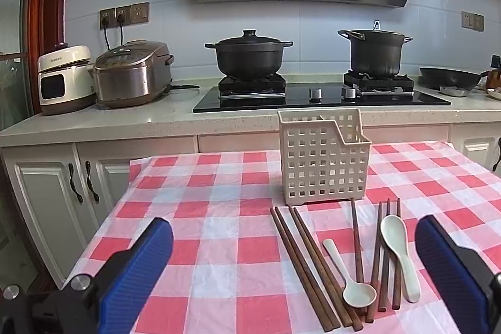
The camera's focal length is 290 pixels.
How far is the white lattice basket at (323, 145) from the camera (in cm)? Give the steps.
True size ≈ 14.4 cm
Opposite edges: (281, 158), (369, 153)
Apparent size = √((369 − 281)² + (158 − 153)²) = 88 px
Distance = focal length × true size ÷ apparent size = 290 × 14.4 ÷ 88 = 47.5 cm
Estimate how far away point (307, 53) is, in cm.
126.8
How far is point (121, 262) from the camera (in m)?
0.08
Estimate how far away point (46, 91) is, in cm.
77.1
